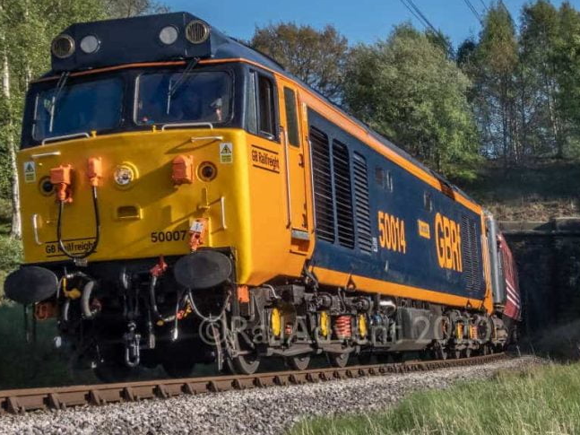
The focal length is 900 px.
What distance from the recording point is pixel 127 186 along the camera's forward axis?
32.3ft

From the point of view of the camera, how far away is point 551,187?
178 ft

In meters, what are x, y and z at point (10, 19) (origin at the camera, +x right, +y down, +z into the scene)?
(-9.10, -6.47, 29.82)

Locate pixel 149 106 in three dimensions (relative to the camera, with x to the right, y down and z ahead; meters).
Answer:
(-1.56, -1.24, 10.12)

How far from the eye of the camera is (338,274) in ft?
39.4

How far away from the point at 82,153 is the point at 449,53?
71286mm

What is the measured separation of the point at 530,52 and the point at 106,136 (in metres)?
62.9

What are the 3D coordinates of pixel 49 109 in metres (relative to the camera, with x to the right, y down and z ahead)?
(-2.79, -1.26, 10.65)

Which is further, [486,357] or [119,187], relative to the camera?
[486,357]

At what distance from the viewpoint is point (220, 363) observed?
9.95 meters

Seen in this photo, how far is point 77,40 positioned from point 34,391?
4.29 metres

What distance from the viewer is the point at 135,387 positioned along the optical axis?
9427mm

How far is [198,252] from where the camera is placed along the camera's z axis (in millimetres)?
9266

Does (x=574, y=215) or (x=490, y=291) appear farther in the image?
(x=574, y=215)

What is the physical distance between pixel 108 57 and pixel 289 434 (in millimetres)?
5259

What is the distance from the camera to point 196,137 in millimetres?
9702

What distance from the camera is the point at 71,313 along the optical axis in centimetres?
1033

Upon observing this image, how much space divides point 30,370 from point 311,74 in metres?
46.7

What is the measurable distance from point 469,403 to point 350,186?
16.4 feet

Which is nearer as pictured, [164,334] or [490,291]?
[164,334]

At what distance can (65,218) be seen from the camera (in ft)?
33.4

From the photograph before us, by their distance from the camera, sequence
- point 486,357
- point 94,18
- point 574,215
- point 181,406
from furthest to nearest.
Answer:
point 574,215
point 94,18
point 486,357
point 181,406

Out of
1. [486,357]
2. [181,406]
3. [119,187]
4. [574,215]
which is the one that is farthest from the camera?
[574,215]
